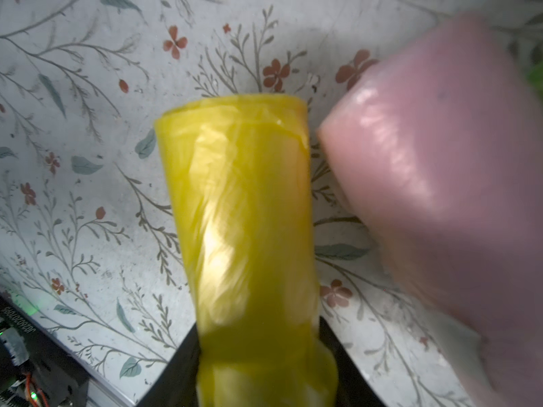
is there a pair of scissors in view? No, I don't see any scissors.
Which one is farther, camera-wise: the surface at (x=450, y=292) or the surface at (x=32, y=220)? The surface at (x=32, y=220).
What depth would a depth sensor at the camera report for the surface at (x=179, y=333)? ~16.1 cm.
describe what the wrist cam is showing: A shiny yellow plastic roll sits at the gripper, with a pink plastic-looking roll to its right, over a pale surface printed with red flowers and grey-green leaves, and some electronics and wires at the lower left.
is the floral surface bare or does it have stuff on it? Not bare, has stuff on it
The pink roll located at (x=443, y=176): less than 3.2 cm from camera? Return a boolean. False
